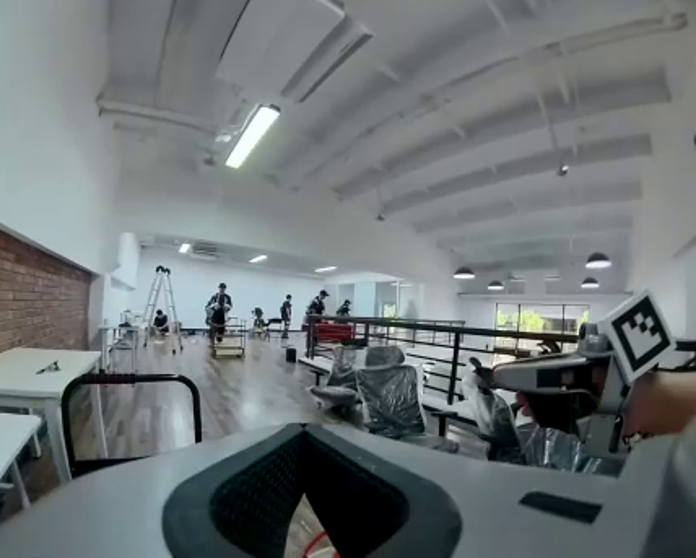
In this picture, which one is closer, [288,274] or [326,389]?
[326,389]

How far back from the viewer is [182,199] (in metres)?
3.171

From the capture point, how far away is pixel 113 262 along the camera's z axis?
2443 millimetres

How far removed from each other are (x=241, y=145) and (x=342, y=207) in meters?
3.022

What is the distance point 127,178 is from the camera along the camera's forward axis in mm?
2620

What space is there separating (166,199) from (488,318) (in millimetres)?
7048

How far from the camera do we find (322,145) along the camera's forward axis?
338.2 cm

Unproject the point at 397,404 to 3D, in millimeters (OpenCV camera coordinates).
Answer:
(408, 945, 1763)

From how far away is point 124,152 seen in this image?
2.341 m

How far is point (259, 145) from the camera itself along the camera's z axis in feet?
10.737

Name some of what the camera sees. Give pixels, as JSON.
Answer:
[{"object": "jug", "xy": [317, 553]}]

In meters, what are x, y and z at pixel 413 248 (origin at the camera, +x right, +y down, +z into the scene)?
(1.747, -0.826, 6.637)

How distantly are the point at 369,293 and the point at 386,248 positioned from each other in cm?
122.0

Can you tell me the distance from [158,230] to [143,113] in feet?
6.109

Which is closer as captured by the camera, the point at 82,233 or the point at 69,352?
the point at 69,352

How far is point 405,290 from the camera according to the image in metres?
5.638

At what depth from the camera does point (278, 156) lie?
3610mm

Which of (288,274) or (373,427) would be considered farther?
(288,274)
